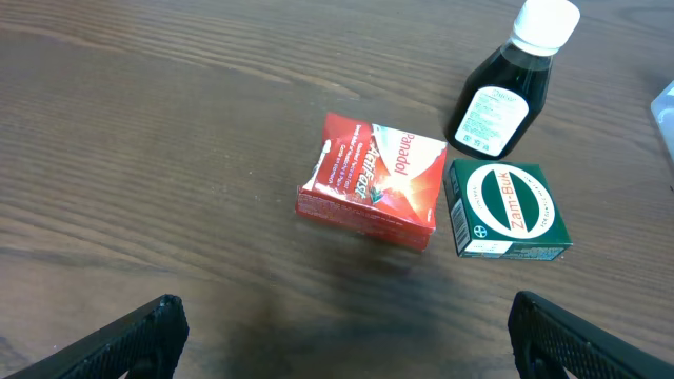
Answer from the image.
to avoid bumping into the green Zam-Buk box at pixel (507, 216), should the gripper go left or right?
[a] left [b] right
a
In the camera view, which way is the red Panadol box at pixel (371, 190) from the white cap at pixel (549, 17): left or right?
[a] right [b] left
b
Would the gripper's fingertips be past the green Zam-Buk box at pixel (507, 216) after a 10 inches push forward?
[a] Yes [b] No
a
On screen, must the green Zam-Buk box at pixel (507, 216) move down or up to reach the white cap at pixel (549, 17)?
[a] down [b] up
b
With the white cap at pixel (549, 17) as the fixed target, is the red Panadol box at pixel (371, 190) moved down or up in the image?
[a] up [b] down
a
gripper goes 10 inches forward, fingertips past the white cap at pixel (549, 17)?
[a] Yes [b] No
a
